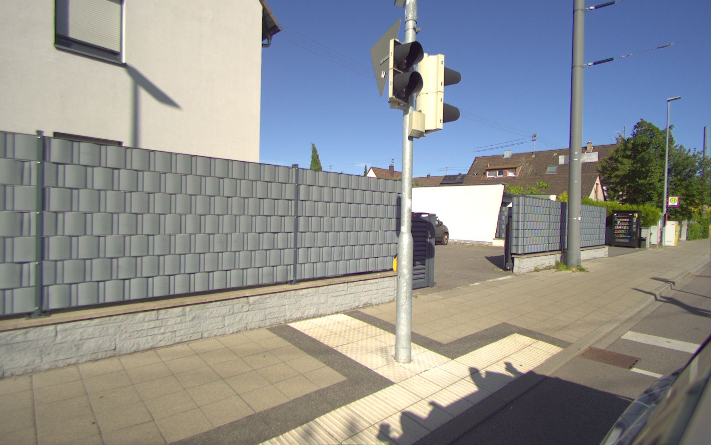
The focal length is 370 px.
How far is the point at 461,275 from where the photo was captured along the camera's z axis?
8513 mm

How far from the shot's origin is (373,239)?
18.5 ft

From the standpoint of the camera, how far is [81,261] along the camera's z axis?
3224mm

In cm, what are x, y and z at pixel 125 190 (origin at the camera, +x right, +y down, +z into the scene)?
(-211, -25, 345)

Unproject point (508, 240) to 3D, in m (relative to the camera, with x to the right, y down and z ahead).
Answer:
(4.25, 0.57, 9.89)

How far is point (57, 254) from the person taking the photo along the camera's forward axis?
3.14m

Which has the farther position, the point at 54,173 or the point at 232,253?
the point at 232,253

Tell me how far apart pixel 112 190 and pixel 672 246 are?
2677 cm

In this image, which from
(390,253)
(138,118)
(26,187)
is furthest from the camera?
(138,118)

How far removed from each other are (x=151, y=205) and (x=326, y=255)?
7.49ft

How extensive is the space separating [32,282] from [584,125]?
40.4 feet

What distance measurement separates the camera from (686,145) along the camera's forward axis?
30556 mm

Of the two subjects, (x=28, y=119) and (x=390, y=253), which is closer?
(x=390, y=253)

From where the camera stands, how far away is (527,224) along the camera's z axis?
9.44m

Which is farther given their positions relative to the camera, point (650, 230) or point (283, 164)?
point (650, 230)

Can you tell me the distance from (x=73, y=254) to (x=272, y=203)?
6.62ft

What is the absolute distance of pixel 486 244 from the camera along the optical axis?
17.1 metres

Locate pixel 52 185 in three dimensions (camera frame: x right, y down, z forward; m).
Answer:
(-2.49, -0.26, 3.07)

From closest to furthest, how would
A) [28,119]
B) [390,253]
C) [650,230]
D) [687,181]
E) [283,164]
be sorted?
[283,164] → [390,253] → [28,119] → [650,230] → [687,181]

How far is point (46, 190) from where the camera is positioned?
308 cm

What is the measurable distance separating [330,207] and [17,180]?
128 inches

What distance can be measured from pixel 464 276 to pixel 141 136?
305 inches

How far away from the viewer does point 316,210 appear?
4922 millimetres
